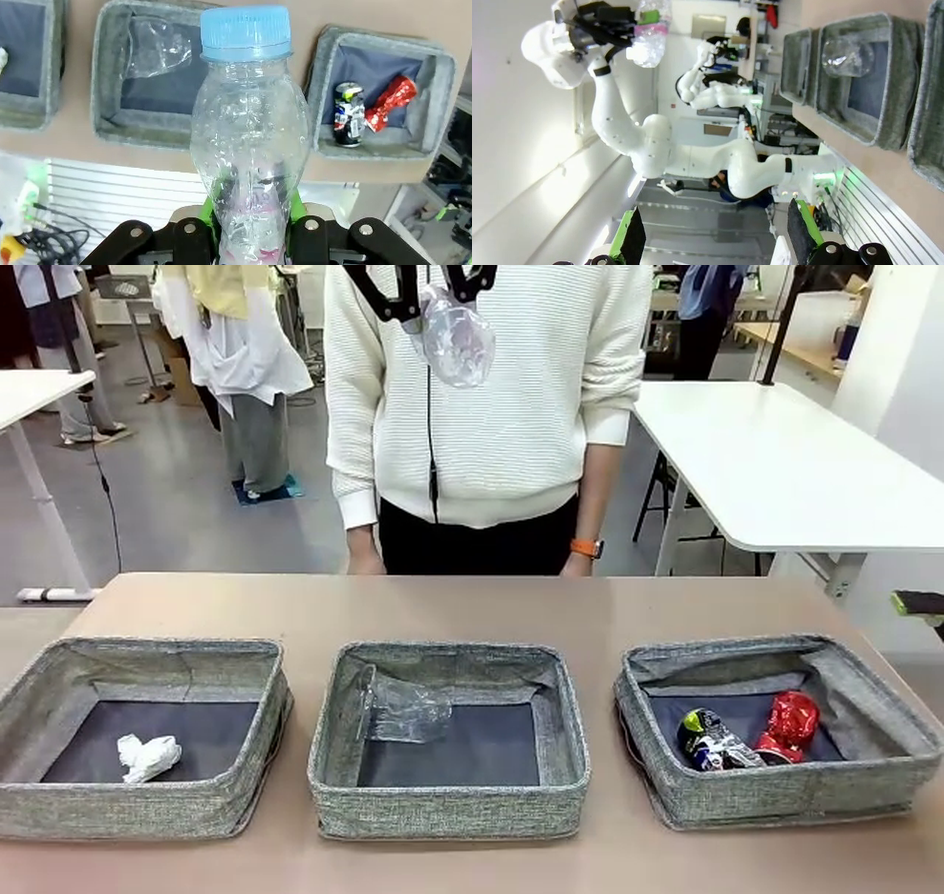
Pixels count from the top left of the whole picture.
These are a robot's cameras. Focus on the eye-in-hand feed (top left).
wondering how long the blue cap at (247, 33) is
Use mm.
29
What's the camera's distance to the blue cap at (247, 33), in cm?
10.2
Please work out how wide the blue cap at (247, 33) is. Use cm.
1.6
